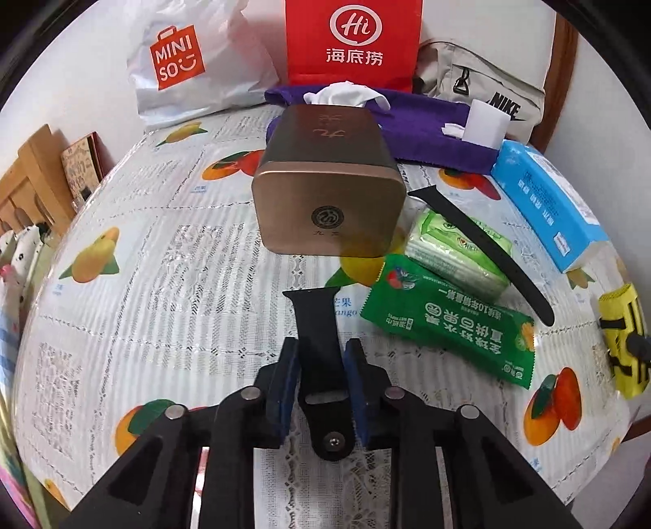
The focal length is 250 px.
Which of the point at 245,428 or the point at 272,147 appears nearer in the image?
the point at 245,428

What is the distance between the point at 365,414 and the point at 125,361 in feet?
0.46

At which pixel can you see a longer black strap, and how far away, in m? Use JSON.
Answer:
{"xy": [499, 255], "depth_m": 0.130}

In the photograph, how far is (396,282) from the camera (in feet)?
0.45

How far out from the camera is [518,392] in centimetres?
11.0

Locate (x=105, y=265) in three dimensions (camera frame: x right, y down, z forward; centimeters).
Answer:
(-18.0, -1.5, 15.1)

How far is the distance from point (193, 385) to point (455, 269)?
16.2 centimetres

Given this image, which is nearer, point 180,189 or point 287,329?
point 287,329

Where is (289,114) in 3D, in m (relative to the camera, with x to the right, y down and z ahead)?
(-0.024, -0.128, 0.158)

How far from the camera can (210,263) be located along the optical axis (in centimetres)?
15.4

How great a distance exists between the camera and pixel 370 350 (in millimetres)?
127

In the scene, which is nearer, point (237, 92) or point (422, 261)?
point (422, 261)

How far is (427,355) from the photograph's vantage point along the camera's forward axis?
0.411 ft

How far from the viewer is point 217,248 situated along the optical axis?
0.530 feet

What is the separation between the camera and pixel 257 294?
14.2cm

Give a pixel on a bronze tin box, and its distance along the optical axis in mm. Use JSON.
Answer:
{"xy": [326, 195], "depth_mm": 122}

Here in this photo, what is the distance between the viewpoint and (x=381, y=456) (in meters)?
0.10

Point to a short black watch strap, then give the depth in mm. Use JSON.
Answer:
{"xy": [319, 326], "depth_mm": 132}

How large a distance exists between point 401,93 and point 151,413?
0.51 meters

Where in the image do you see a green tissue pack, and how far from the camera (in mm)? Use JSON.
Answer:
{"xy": [459, 252], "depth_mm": 132}

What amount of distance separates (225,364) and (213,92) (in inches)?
15.20

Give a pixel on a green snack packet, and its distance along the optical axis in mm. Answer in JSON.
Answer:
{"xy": [446, 321], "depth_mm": 124}
